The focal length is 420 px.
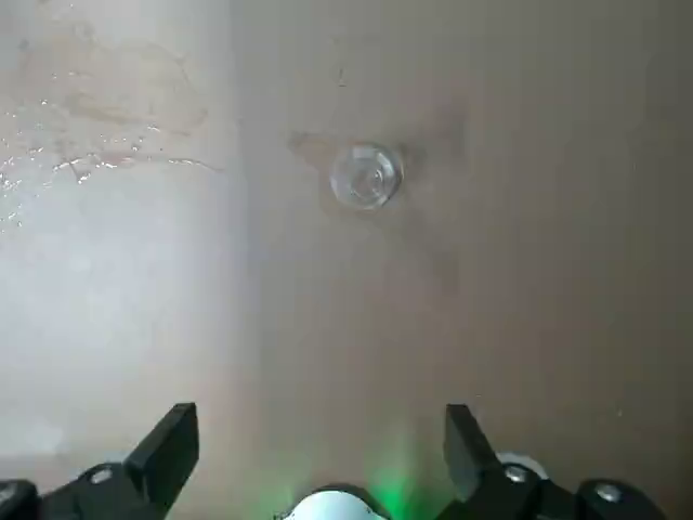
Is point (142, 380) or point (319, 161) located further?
point (142, 380)

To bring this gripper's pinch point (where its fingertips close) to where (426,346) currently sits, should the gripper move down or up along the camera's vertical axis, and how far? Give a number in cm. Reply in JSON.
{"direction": "down", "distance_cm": 7.1}

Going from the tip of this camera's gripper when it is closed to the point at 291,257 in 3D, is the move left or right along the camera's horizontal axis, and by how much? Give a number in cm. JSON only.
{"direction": "left", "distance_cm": 7.1}

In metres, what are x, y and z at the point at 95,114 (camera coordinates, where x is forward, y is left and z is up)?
(0.556, 0.337, 0.197)

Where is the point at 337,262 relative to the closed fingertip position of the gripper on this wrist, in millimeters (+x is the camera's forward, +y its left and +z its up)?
(443, 7, 53)

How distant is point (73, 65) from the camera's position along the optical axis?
543 millimetres

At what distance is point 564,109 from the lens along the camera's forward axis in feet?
1.80

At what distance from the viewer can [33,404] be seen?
655 millimetres

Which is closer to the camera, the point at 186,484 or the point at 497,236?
the point at 497,236

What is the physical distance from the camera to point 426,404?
64.8 cm

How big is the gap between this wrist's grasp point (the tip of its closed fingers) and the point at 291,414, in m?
0.54

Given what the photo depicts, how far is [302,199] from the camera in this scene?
1.899 ft

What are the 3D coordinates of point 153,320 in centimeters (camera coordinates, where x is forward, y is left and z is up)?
(62.1, 29.0, -8.7)

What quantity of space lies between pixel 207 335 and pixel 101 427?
0.795 feet

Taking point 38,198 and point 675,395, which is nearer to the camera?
point 38,198

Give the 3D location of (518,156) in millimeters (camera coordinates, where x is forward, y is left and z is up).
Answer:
(562, -229, 142)

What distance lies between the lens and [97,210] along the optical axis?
58.5cm

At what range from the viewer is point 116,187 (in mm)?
578

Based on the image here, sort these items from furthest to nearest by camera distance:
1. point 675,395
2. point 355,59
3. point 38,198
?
point 675,395
point 38,198
point 355,59

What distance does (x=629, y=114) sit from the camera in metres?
0.55

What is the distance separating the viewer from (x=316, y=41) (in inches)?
21.00

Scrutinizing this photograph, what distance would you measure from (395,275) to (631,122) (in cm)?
37.3

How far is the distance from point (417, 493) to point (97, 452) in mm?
524

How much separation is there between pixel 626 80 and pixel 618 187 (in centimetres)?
13.8

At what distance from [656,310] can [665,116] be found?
272 millimetres

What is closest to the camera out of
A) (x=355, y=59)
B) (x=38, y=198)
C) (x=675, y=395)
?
(x=355, y=59)

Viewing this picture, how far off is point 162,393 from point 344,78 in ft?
1.76
